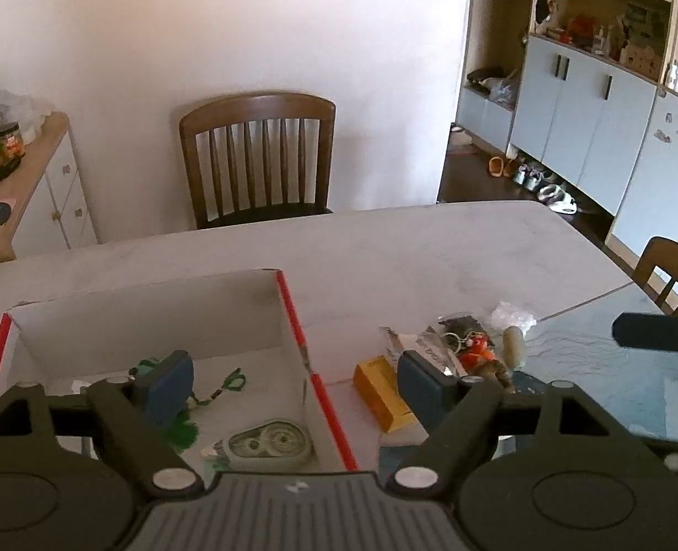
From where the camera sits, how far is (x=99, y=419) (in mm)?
73

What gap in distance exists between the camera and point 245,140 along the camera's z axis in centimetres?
112.6

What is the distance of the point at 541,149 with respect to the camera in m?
2.365

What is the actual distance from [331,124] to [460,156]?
193.5 cm

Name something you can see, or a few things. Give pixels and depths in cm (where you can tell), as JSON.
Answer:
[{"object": "crinkled silvery wrapper", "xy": [409, 341]}, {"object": "flat yellow-gold rectangular packet", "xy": [376, 390], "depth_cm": 37.5}, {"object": "box", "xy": [290, 318], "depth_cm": 33.8}, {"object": "leafy green plastic sprig", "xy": [228, 382], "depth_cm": 39.1}, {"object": "rounded grey-green correction tape dispenser", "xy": [269, 446], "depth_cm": 32.5}]

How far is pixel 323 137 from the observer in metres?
1.159

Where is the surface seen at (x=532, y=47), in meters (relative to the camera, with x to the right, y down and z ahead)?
(1.271, -1.412, 2.126)

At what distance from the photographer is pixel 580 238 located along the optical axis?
67.3cm

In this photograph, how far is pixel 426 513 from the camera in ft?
0.166

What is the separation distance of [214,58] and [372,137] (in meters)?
0.591

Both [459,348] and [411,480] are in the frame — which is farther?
[459,348]

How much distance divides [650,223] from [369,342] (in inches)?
82.25

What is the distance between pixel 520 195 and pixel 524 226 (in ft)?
6.432

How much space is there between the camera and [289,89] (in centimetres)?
113.6

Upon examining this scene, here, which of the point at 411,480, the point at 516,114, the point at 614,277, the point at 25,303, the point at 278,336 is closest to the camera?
the point at 411,480

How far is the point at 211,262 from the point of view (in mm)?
546

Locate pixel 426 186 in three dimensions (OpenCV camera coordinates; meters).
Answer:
(0.347, -0.346, 1.581)

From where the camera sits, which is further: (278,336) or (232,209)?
(232,209)
